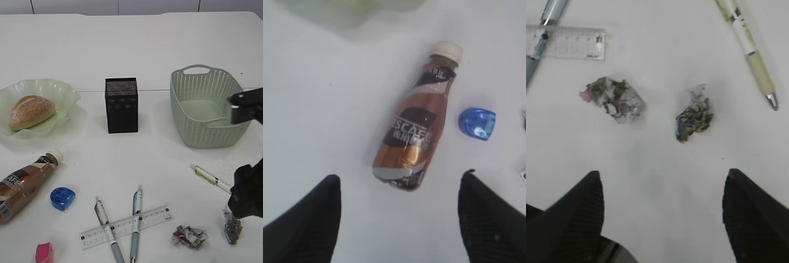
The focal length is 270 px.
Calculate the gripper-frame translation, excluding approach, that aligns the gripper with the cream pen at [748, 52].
Right by 0.077 meters, up by 0.031 meters.
